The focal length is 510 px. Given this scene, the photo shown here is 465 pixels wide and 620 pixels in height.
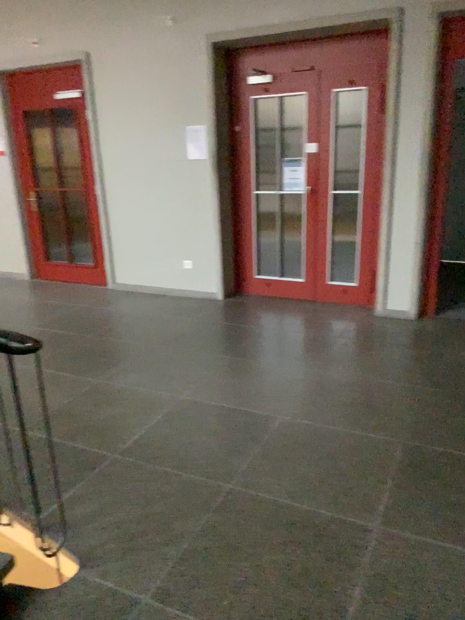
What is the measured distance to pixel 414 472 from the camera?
243 cm

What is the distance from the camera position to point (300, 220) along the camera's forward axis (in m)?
4.99

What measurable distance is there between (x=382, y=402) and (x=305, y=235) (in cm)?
226

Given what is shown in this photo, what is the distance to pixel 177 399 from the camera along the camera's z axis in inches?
128

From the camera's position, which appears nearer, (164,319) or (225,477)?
(225,477)

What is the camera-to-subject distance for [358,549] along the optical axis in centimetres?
199

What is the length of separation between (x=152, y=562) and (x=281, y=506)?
60 cm

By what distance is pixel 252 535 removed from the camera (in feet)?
6.82

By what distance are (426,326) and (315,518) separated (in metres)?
2.61

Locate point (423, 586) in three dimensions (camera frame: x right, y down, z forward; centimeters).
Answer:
(68, 100, 181)

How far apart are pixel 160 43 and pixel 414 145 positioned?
251 centimetres

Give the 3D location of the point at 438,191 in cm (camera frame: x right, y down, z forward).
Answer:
(172, -93, 425)

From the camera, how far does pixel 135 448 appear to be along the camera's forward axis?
8.95ft

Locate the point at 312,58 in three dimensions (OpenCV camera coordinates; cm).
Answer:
(71, -216, 451)

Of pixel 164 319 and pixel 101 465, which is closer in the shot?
pixel 101 465

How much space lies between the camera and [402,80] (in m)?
4.03

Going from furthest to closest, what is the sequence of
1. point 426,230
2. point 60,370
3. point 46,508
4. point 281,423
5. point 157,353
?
1. point 426,230
2. point 157,353
3. point 60,370
4. point 281,423
5. point 46,508

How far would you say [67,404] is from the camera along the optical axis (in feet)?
10.6

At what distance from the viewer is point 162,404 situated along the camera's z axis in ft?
10.5

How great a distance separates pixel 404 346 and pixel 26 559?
9.81 feet

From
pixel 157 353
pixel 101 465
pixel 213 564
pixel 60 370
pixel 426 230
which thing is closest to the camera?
pixel 213 564

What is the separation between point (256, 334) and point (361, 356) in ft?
2.99

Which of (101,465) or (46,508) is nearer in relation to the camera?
(46,508)
